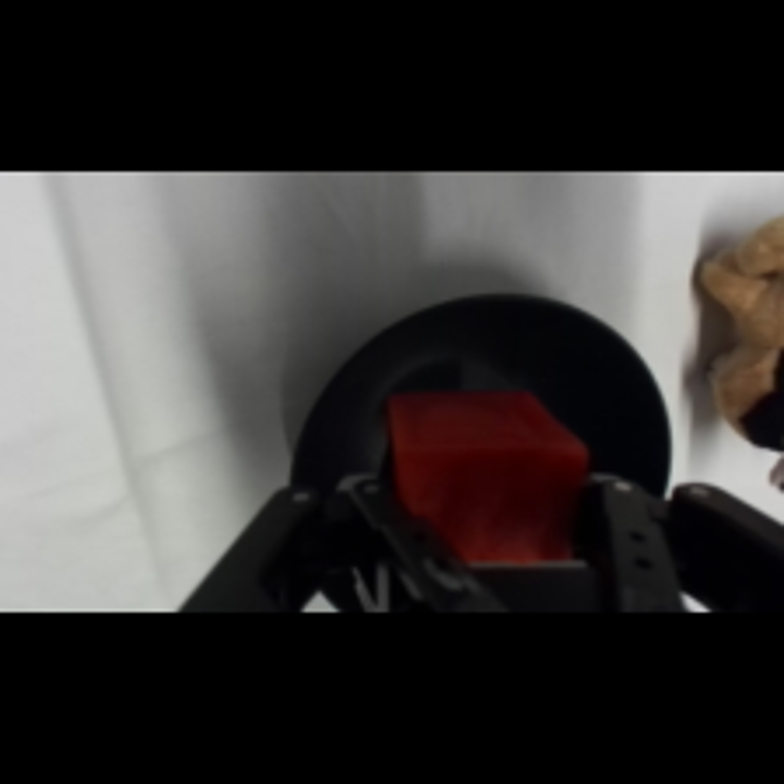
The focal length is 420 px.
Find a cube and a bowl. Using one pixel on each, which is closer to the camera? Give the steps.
Cube: at (481, 477), depth ≈ 11.7 cm
Bowl: at (621, 376), depth ≈ 18.4 cm
Compare the depths: 11.7 < 18.4
Closer: cube
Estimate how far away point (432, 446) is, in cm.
11.7
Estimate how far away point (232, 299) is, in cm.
20.5
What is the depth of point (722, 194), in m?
0.225
